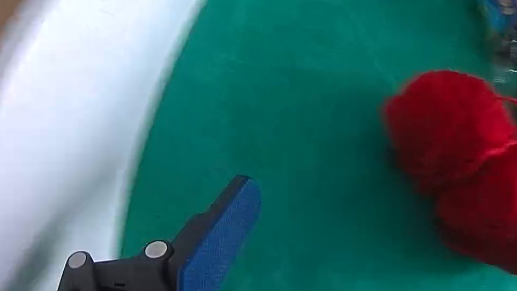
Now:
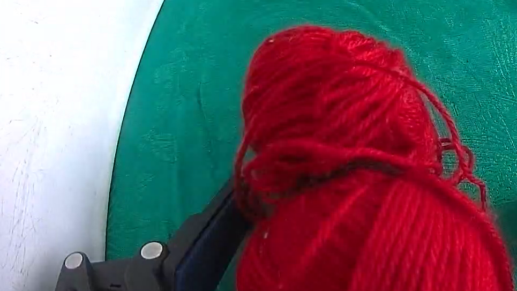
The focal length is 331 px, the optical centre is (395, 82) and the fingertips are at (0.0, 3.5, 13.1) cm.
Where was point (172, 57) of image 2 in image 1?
[216, 61]
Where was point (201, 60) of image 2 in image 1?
[247, 80]
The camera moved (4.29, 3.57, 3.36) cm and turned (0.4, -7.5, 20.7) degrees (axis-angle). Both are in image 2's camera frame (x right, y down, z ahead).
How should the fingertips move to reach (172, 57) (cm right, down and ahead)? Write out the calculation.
In image 1: (216, 61)
Lens distortion: too large to triangulate
Depth ≈ 15.0 cm
Right of the camera ≈ -12.2 cm
Down from the camera ≈ -1.4 cm
From the fingertips = (right, down, depth) - fingertips = (-12.2, -1.4, 15.0) - (0.0, 3.5, 13.1) = (-12.2, -4.9, 1.9) cm
Between the fingers? no
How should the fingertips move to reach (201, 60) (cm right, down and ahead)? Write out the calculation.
In image 1: (247, 80)
Lens distortion: too large to triangulate
Depth ≈ 14.8 cm
Right of the camera ≈ -9.9 cm
Down from the camera ≈ -1.1 cm
From the fingertips = (right, down, depth) - fingertips = (-9.9, -1.1, 14.8) - (0.0, 3.5, 13.1) = (-9.9, -4.6, 1.7) cm
Between the fingers? no
